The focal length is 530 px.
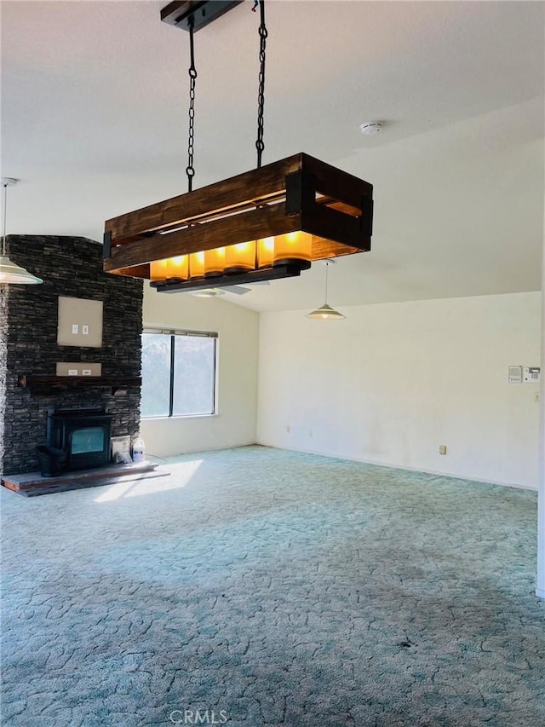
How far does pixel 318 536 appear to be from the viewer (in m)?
4.55

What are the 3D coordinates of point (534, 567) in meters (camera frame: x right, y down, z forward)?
(1.96, 1.52, 3.94)

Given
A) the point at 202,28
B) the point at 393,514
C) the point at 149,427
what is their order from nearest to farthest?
1. the point at 202,28
2. the point at 393,514
3. the point at 149,427

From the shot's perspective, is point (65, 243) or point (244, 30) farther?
point (65, 243)

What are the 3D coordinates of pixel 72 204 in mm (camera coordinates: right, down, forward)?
(-1829, -1458, 4812)

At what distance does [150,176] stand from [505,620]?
3848 millimetres

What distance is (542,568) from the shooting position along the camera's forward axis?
11.2 feet

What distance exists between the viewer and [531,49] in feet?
7.34

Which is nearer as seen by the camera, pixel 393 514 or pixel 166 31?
pixel 166 31

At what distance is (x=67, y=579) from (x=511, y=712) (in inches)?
108

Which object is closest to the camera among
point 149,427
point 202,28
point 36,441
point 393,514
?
point 202,28

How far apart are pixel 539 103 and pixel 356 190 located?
1916 millimetres

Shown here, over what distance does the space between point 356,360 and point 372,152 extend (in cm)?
494

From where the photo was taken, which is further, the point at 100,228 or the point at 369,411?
the point at 369,411

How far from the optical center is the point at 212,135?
10.6 feet

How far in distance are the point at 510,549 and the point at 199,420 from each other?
533cm

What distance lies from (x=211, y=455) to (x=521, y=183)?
5.91 metres

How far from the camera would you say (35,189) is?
431cm

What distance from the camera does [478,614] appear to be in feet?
10.5

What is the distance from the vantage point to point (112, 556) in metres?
3.99

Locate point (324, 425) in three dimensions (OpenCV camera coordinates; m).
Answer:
(0.86, 1.02, 8.65)

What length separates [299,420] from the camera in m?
9.02

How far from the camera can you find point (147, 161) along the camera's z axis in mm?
3666
